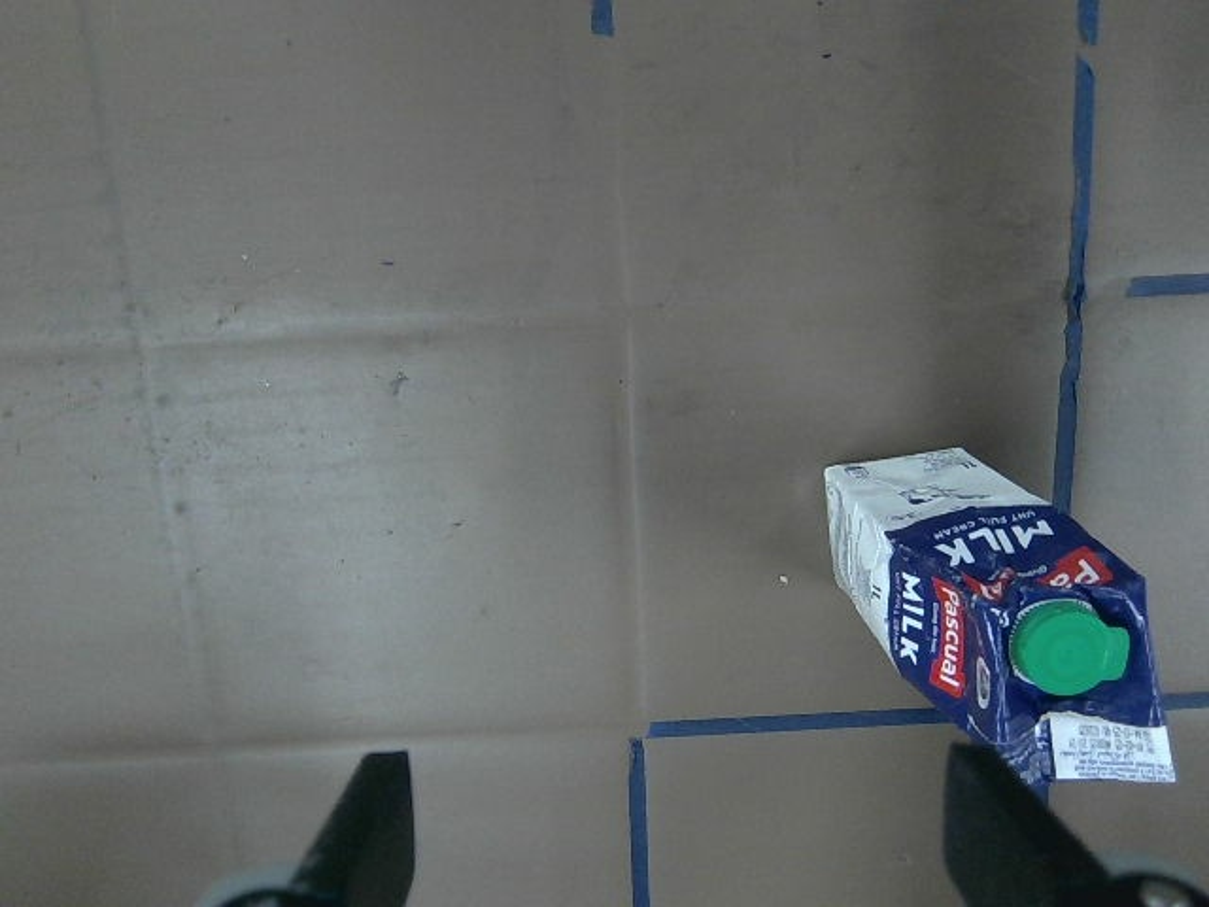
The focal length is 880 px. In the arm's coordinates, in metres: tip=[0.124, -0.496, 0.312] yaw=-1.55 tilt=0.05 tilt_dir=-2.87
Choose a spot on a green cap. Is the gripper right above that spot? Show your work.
Green cap: at (1064, 650)
Where the gripper would land: (628, 477)
Error right in the picture ≈ 0.138 m
Error up in the picture ≈ -0.030 m
Picture right, in the arm's axes = (cos(yaw), sin(yaw)) = (cos(-1.55), sin(-1.55)) = (0.021, -1.000)
Picture up, in the arm's axes = (-sin(yaw), cos(yaw)) = (1.000, 0.021)
Move = error right × picture right + error up × picture up = 0.138 × (0.021, -1.000) + (-0.030) × (1.000, 0.021) = (-0.027, -0.139) m
New position = tip + move = (0.124, -0.496) + (-0.027, -0.139) = (0.097, -0.635) m
Distance to move = √((-0.027)² + (-0.139)²) = 0.142 m
Lined up (within 0.02 m)? 0.142 ≥ 0.02, so no
